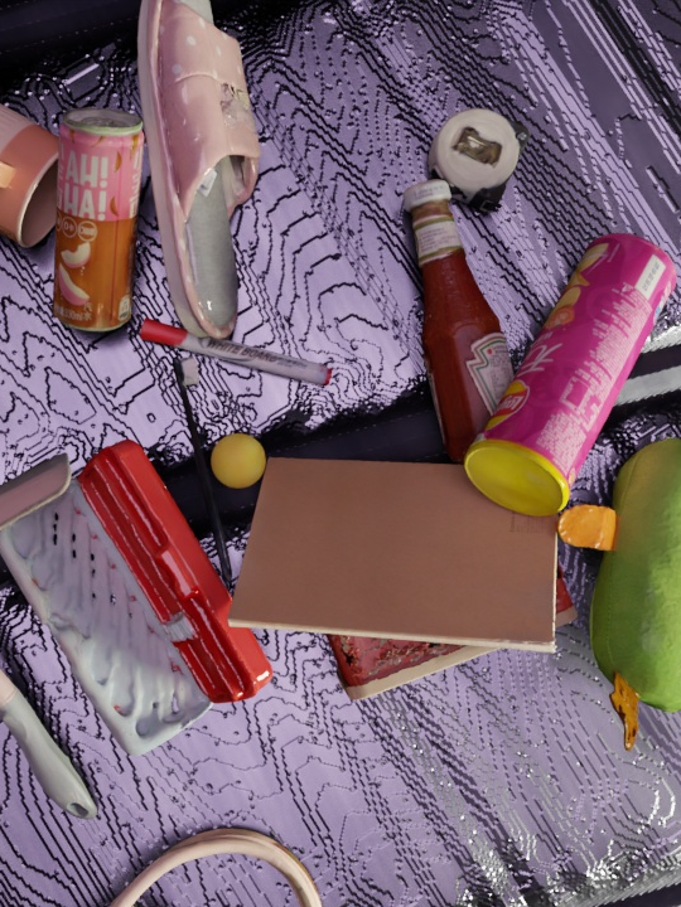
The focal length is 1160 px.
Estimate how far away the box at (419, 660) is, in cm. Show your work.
Opposite edges: (338, 668), (574, 604)
Physical span parallel to the image plane ≈ 17.2 cm
Apparent span = √((574 − 338)² + (668 − 604)²) = 245 px
Depth = focal length × physical span / apparent span = 1160 × 17.2 / 245 = 81.4 cm
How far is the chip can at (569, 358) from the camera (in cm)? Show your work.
Opposite edges: (639, 236), (503, 507)
Physical span parallel to the image plane ≈ 20.9 cm
Apparent span = √((639 − 503)² + (507 − 236)²) = 303 px
Depth = focal length × physical span / apparent span = 1160 × 20.9 / 303 = 80.0 cm
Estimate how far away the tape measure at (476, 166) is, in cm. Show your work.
Opposite edges: (501, 114), (462, 202)
Physical span parallel to the image plane ≈ 7.2 cm
Apparent span = √((501 − 462)² + (202 − 114)²) = 96 px
Depth = focal length × physical span / apparent span = 1160 × 7.2 / 96 = 87.0 cm
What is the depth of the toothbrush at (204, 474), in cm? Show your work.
Opposite edges: (186, 356), (224, 581)
Physical span parallel to the image plane ≈ 16.4 cm
Apparent span = √((224 − 186)² + (581 − 356)²) = 228 px
Depth = focal length × physical span / apparent span = 1160 × 16.4 / 228 = 83.4 cm
